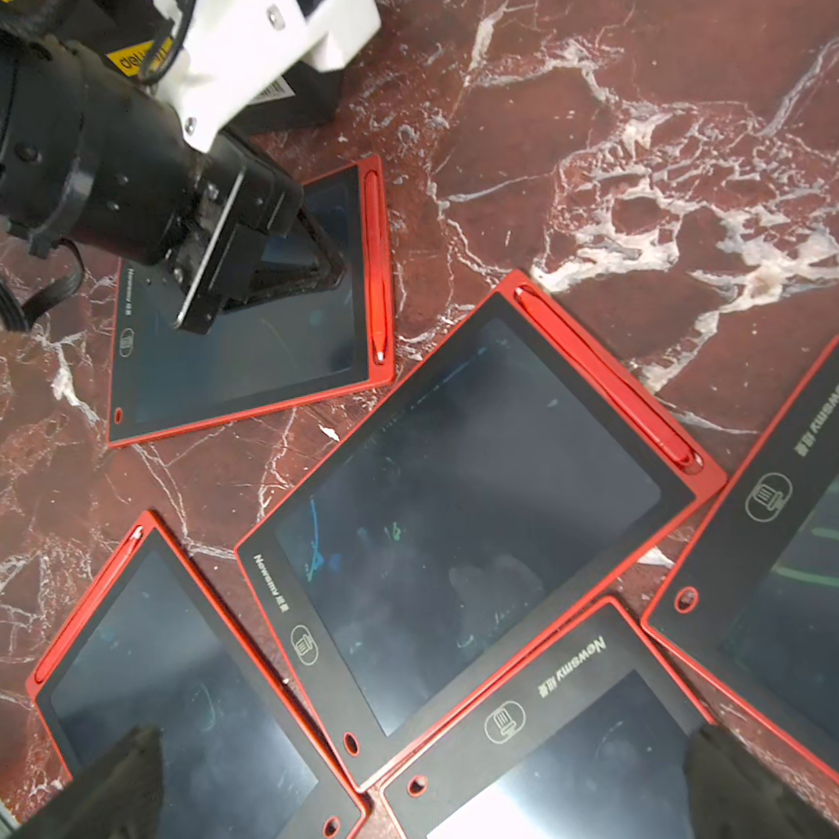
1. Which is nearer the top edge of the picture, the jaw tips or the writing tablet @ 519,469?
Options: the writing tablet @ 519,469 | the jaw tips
the writing tablet @ 519,469
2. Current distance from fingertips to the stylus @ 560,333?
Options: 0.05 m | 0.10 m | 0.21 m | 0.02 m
0.21 m
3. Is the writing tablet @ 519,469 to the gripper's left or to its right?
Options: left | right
right
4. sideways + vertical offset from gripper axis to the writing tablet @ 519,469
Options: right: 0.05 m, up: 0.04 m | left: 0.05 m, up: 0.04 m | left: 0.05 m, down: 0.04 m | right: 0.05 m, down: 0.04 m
right: 0.05 m, down: 0.04 m
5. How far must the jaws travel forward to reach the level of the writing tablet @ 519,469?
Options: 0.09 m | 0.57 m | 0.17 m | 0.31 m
0.17 m
